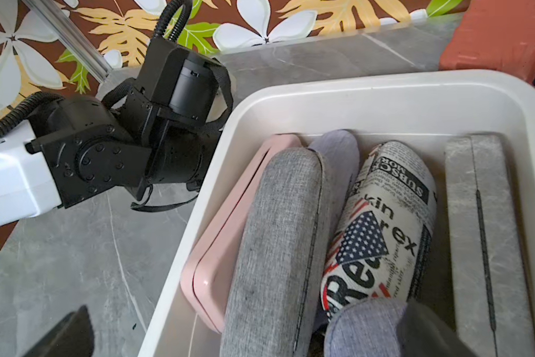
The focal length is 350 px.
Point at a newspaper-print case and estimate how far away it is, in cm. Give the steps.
Location: (384, 219)
Endpoints: (339, 223), (427, 248)
Size in pixels = sqrt((427 - 339)**2 + (248 - 223)**2) = 91 px
True size ~ 6.3 cm
Distance from the camera = focal length * true size / size in pixels = 350 * 6.3 / 91 = 24.2 cm
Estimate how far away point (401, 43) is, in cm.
52.1
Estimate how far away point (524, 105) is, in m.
0.217
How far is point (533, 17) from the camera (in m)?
0.384
